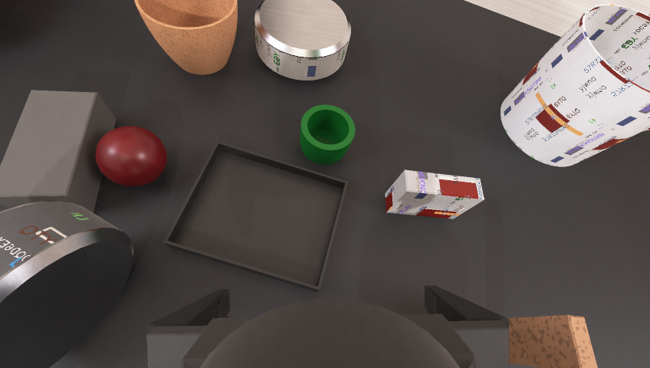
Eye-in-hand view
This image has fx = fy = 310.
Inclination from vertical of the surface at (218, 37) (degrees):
7
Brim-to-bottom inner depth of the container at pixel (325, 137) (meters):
0.024
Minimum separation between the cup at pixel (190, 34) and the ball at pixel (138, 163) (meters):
0.068
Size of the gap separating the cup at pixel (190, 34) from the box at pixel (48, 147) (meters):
0.058
